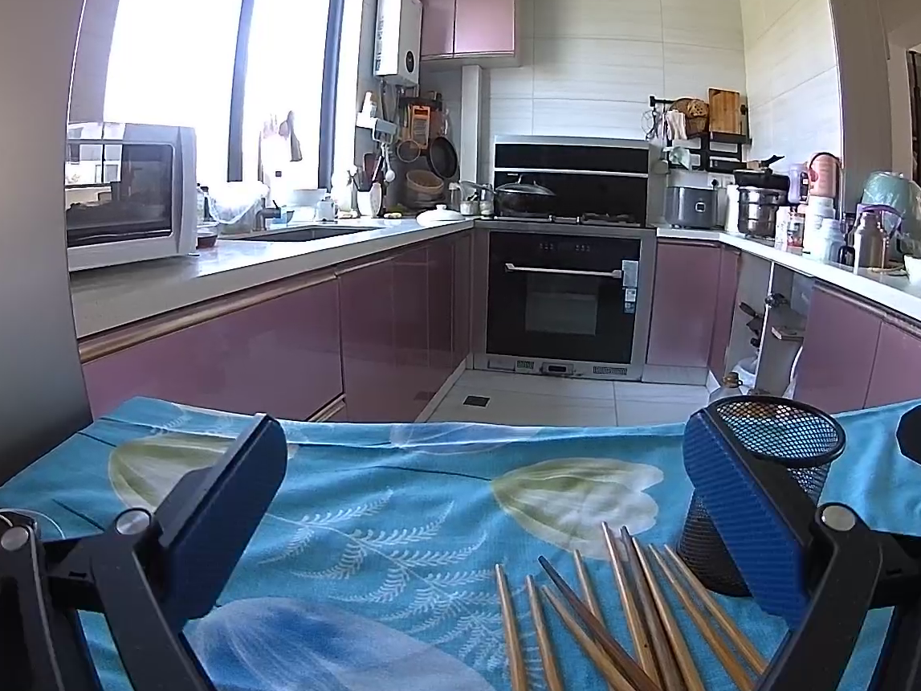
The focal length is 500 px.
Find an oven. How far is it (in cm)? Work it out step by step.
Position in the image: (566, 298)
Edge pixels: (481, 294), (650, 304)
Size in pixels = √((650 − 481)² + (304 − 294)²) = 169 px
Physical size ≈ 86.3 cm
Distance = focal length × physical size ÷ size in pixels = 500 × 86.3 ÷ 169 = 255.3 cm
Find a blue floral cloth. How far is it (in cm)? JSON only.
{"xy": [352, 639], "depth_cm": 19.3}
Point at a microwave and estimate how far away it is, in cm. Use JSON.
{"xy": [128, 175], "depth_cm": 68.5}
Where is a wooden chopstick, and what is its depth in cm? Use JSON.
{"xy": [548, 657], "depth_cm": 18.6}
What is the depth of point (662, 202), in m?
2.782
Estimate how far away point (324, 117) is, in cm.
236.0
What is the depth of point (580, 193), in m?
2.767
